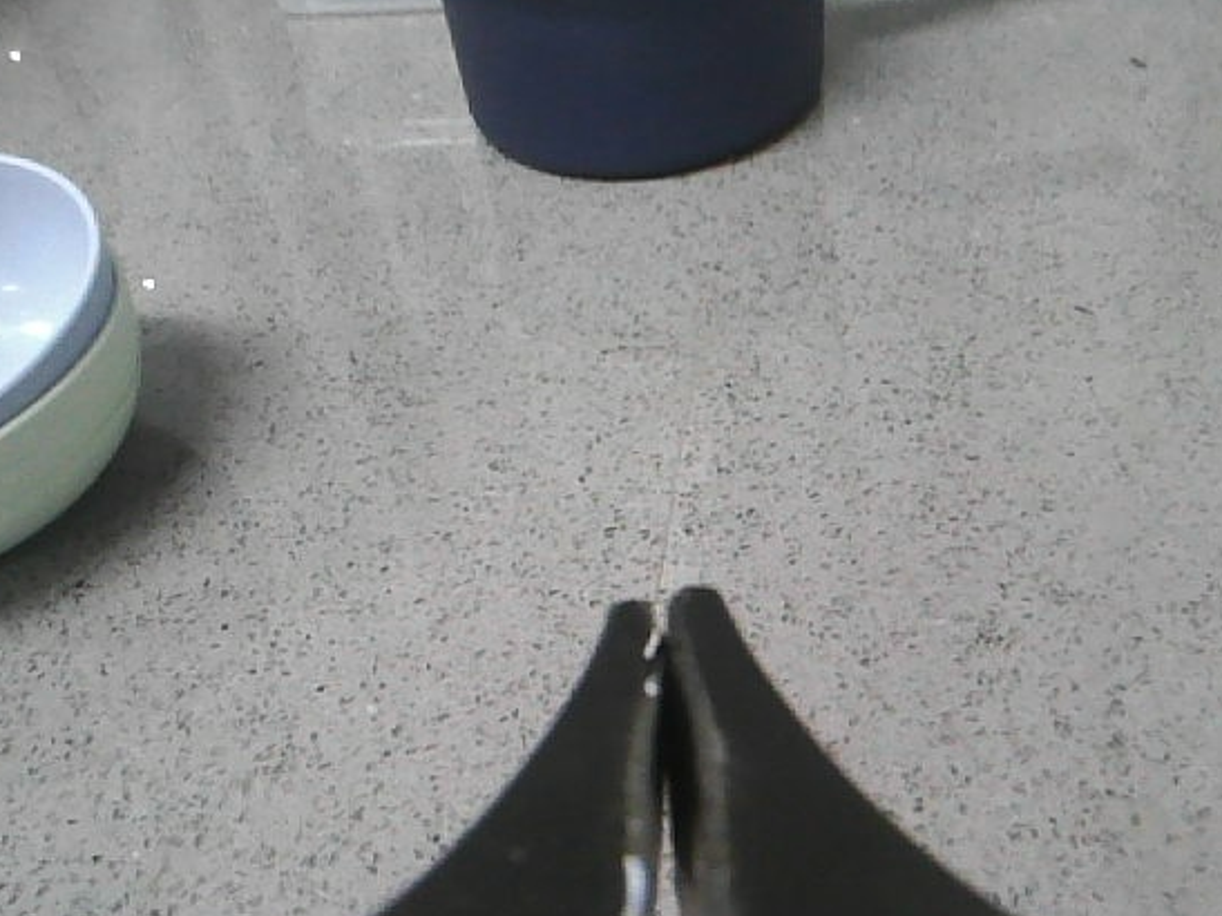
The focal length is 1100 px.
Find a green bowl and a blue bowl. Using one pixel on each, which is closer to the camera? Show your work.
Green bowl: at (39, 439), depth ≈ 28.9 cm
Blue bowl: at (14, 291), depth ≈ 36.4 cm
Compare the depths: 28.9 < 36.4
Closer: green bowl
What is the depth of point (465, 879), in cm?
6.7
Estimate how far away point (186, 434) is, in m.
0.356
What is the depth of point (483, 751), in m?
0.261
